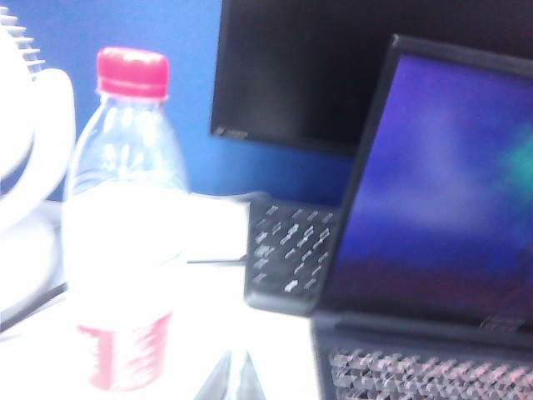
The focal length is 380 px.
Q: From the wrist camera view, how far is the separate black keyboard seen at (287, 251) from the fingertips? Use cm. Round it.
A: 31
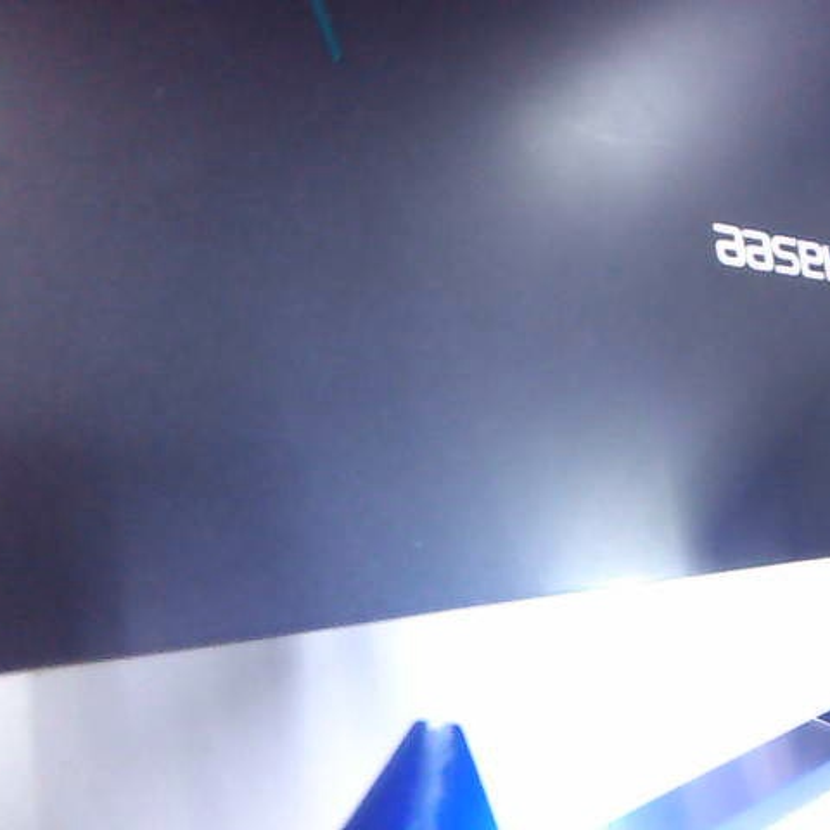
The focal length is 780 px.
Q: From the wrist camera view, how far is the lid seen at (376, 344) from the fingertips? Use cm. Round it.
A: 6
